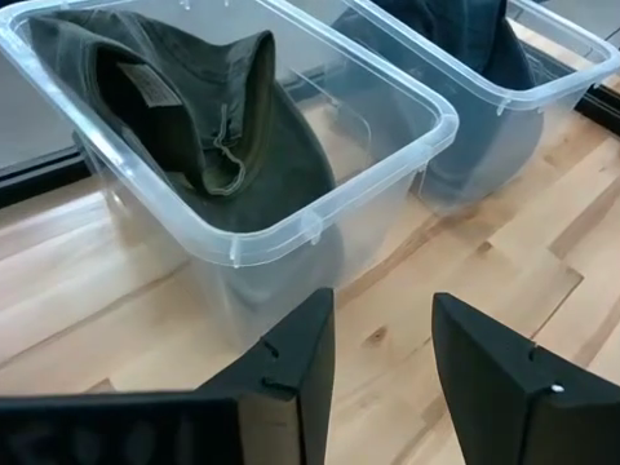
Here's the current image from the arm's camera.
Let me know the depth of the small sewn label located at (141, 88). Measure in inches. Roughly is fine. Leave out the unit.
9

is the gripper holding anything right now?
no, its jaws are open and there's nothing between them.

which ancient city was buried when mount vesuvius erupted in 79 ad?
pompeii

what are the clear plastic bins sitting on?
they're sitting on a light wooden surface.

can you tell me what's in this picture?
two clear plastic bins with dark caps in them sit on a wooden surface, with a black gripper open in front of them.

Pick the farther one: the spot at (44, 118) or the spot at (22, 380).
spot at (44, 118)

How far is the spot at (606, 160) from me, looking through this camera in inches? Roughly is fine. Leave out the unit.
19

